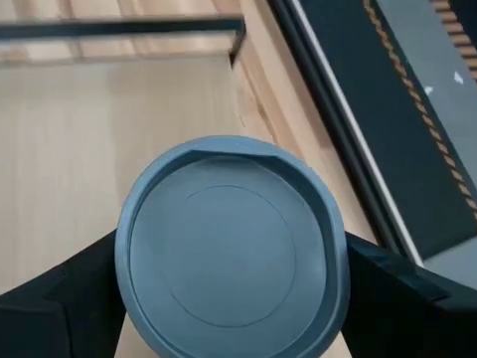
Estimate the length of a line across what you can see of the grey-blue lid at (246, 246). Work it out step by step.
True size ≈ 6.1 cm
Opposite edges: (115, 246), (345, 246)
Size in the image = 345 − 115 = 230 px
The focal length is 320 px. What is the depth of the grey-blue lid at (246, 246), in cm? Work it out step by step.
Distance = focal length × true size ÷ size in the image = 320 × 6.1 ÷ 230 = 8.5 cm
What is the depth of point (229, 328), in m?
0.08
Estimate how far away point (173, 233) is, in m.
0.09
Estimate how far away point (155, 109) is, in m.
0.20
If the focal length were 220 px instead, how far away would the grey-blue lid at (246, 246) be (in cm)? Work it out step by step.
Distance = focal length × true size ÷ size in the image = 220 × 6.1 ÷ 230 = 5.8 cm
